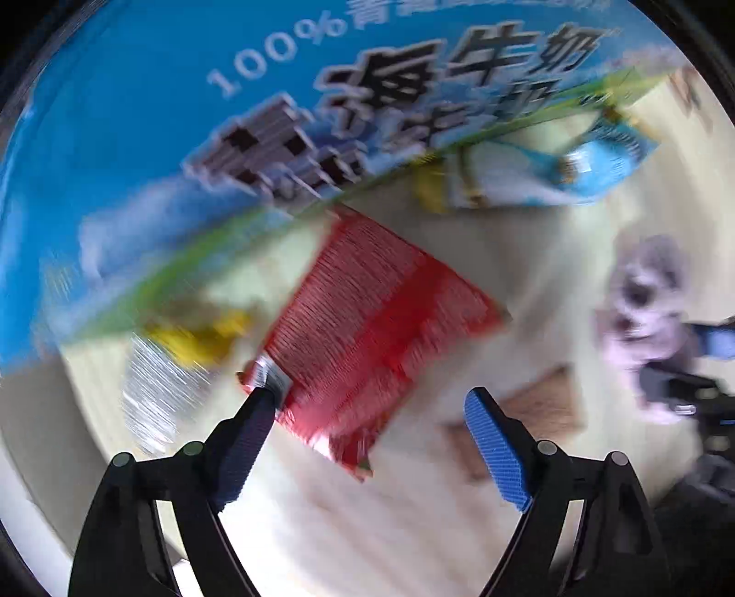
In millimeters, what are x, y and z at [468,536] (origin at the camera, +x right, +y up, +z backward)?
(52, -117, -106)

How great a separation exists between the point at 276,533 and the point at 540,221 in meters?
0.206

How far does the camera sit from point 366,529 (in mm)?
111

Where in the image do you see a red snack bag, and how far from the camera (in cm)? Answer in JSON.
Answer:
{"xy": [372, 335], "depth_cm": 9.3}

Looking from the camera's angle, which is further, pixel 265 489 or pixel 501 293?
pixel 265 489

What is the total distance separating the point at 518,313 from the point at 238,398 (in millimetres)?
122

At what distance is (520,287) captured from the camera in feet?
0.300

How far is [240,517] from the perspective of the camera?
12.2 centimetres

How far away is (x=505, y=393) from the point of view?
3.74 inches

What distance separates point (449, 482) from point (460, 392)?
0.045 m

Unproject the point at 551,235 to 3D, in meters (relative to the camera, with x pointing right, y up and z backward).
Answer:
(0.070, 0.029, -0.090)

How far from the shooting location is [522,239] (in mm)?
91

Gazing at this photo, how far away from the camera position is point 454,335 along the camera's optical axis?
0.090 metres

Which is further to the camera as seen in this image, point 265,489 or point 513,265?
point 265,489

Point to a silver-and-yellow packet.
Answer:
[166,368]

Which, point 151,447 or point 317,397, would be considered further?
point 151,447

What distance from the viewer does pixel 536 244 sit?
0.297ft

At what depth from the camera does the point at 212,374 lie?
0.374ft

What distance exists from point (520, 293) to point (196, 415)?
0.508ft
